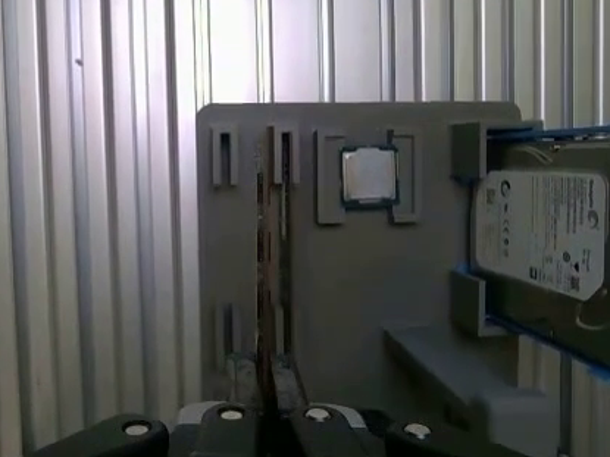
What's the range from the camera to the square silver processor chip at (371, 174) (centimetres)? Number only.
34.9
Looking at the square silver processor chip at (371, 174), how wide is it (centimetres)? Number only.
3.3
